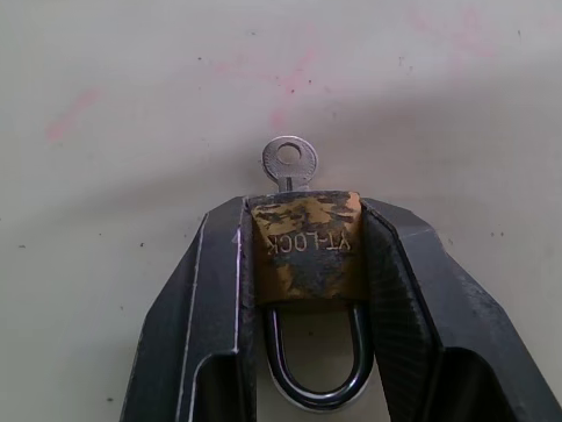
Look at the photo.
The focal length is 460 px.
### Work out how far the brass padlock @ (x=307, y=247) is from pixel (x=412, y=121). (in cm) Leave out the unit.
4.8

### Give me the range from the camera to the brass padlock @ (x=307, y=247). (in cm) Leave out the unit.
9.1

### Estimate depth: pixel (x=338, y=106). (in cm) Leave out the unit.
11.6

